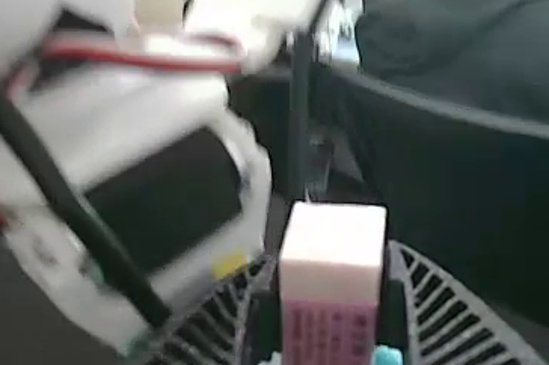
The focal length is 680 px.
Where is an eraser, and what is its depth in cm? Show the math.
Location: (332, 356)
Edges: (282, 343), (374, 350)
Apparent size = sqrt((374 - 282)^2 + (350 - 343)^2) = 92 px
Physical size: about 1.6 cm
Distance = focal length * physical size / apparent size = 680 * 1.6 / 92 = 11.8 cm
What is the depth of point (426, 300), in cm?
10.8
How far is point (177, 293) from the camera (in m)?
0.142
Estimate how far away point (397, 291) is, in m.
0.117
